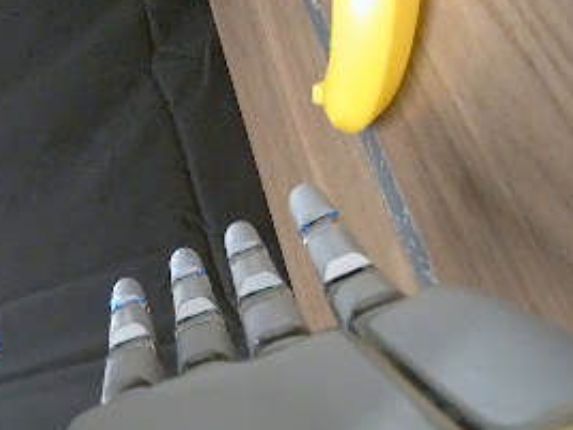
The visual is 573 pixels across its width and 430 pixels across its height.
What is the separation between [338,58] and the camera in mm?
261

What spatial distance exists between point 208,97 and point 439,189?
46.1cm

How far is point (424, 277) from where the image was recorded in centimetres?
28.7

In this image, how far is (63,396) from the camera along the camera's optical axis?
17.85 inches

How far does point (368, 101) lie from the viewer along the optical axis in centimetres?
26.6

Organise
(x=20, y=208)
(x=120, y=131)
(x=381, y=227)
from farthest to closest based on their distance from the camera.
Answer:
(x=120, y=131), (x=20, y=208), (x=381, y=227)

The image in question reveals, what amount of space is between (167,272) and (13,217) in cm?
22.0

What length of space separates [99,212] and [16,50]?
13.27 inches

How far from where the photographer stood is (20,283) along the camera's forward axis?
1.654 feet

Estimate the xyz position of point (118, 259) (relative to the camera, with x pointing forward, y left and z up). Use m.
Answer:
(0.535, 0.196, -0.048)

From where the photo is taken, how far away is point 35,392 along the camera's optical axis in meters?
0.450

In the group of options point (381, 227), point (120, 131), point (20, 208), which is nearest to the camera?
point (381, 227)

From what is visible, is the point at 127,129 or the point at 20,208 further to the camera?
the point at 127,129

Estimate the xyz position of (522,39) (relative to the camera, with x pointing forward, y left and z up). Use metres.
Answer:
(0.200, -0.073, 0.053)

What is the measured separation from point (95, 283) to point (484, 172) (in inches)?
16.52

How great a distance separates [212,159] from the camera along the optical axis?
0.617 metres

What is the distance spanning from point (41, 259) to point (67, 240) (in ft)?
0.127

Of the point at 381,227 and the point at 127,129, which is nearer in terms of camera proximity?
the point at 381,227

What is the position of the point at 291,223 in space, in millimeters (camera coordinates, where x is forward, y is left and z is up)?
(512, 0, -9)

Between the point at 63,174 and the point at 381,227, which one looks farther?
the point at 63,174

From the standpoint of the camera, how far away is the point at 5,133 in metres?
0.608

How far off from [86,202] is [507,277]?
478 millimetres

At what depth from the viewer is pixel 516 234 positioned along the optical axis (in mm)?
219
